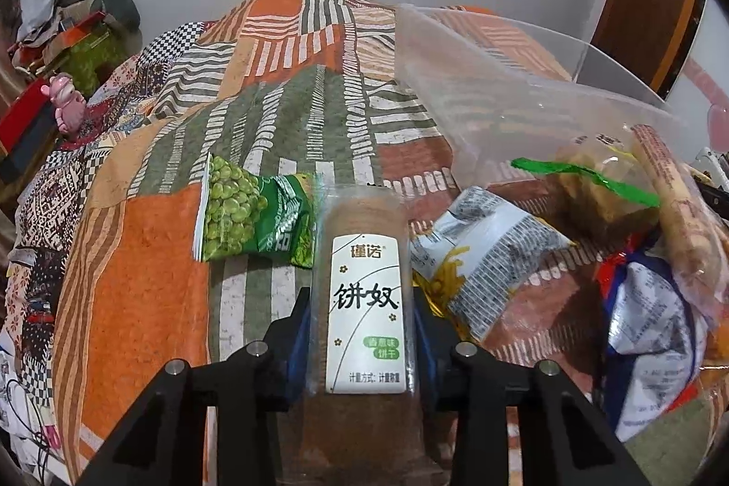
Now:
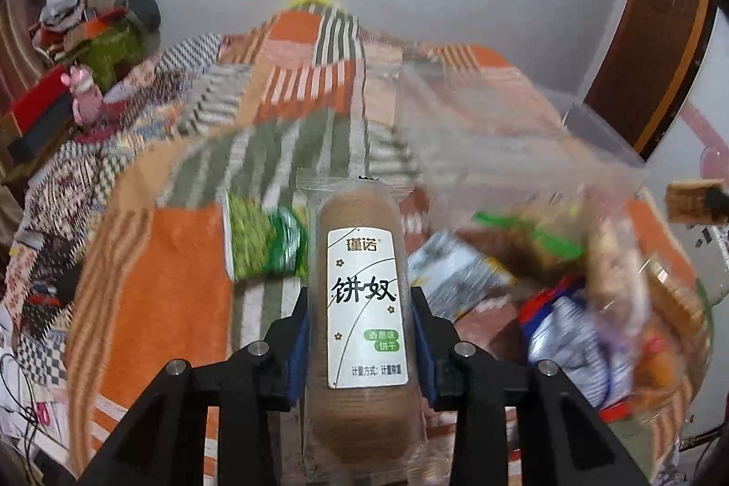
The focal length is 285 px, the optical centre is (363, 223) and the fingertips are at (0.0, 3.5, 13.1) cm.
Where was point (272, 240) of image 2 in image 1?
[261, 212]
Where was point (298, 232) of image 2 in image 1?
[297, 206]
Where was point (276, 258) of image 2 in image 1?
[264, 234]
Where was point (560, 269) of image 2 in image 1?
[624, 224]
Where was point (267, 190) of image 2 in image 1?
[248, 156]
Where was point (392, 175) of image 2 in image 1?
[400, 127]
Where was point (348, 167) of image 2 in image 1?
[345, 126]
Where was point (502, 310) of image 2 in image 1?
[560, 283]
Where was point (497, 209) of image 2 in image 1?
[538, 156]
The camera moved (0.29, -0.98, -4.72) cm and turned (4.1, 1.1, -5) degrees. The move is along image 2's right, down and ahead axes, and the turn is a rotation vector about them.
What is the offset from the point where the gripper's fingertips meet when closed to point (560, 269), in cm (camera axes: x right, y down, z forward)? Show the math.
In image 1: (624, 224)
Lens distortion: too large to triangulate
Depth by eye ≈ 14.2 cm
Right of the camera ≈ 12.0 cm
Down from the camera ≈ 2.8 cm
Offset = (right, down, depth) - fingertips = (12.0, 2.8, 14.2) - (0.0, 3.5, 13.1) = (12.0, -0.7, 1.1) cm
Between the fingers? no
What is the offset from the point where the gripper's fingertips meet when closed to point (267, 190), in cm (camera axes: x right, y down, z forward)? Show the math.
In image 1: (248, 156)
Lens distortion: too large to triangulate
Depth by eye ≈ 21.2 cm
Right of the camera ≈ -7.5 cm
Down from the camera ≈ -2.6 cm
Offset = (right, down, depth) - fingertips = (-7.5, -2.6, 21.2) - (0.0, 3.5, 13.1) = (-7.5, -6.1, 8.1) cm
Between the fingers? no
